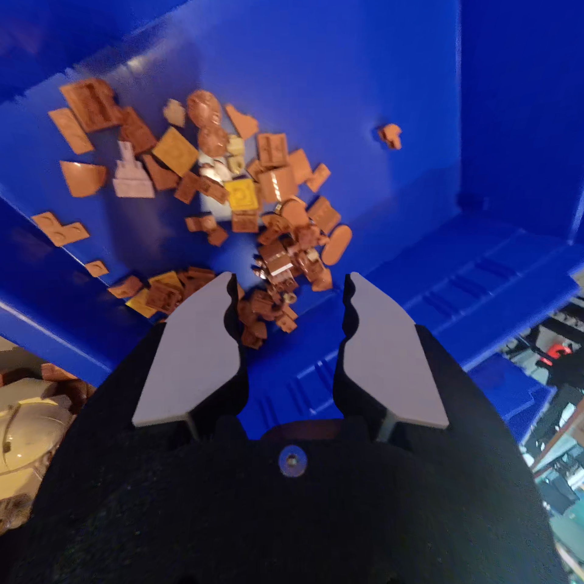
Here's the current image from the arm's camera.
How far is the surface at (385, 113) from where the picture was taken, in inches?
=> 6.1 in
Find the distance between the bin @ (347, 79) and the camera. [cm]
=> 13.9 cm
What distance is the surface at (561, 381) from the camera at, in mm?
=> 1618 mm
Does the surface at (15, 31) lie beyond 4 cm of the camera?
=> yep
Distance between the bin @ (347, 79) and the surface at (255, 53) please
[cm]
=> 5.3 cm
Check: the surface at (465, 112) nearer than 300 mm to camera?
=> yep
